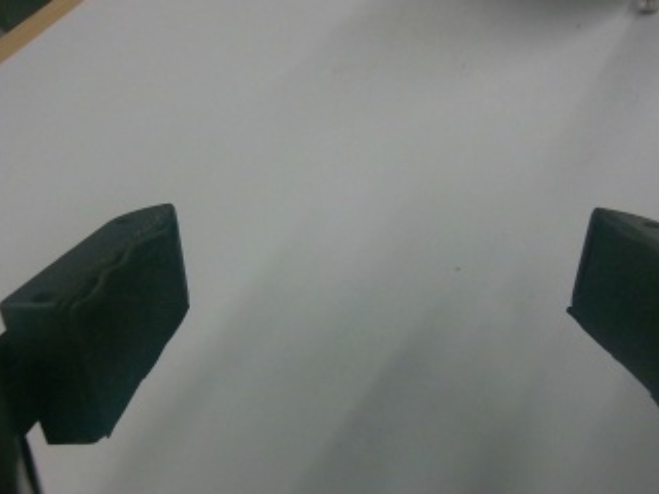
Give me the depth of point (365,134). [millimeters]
192 mm.

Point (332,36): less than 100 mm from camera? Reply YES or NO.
NO.

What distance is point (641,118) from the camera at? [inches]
6.3 in.

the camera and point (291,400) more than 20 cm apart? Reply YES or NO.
NO.

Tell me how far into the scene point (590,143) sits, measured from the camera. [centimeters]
16.0 cm.

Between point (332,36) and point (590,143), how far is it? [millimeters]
143 mm.

